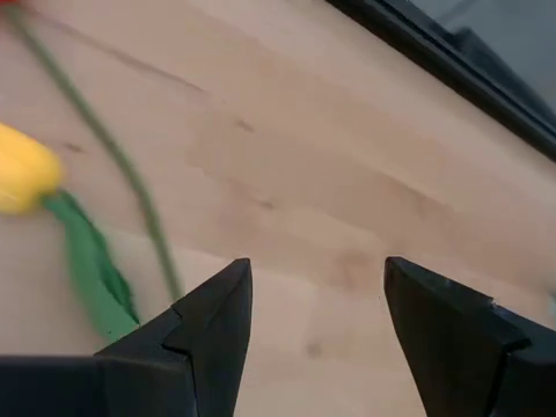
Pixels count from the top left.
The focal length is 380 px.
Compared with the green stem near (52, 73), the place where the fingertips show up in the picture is lower.
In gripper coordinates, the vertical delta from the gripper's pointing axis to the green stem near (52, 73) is 6 centimetres up.
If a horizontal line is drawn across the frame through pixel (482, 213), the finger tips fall below it.
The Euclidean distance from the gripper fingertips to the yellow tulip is 14 centimetres.
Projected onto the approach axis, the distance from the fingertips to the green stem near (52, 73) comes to 11 centimetres.
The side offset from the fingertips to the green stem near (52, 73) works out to 13 centimetres left.
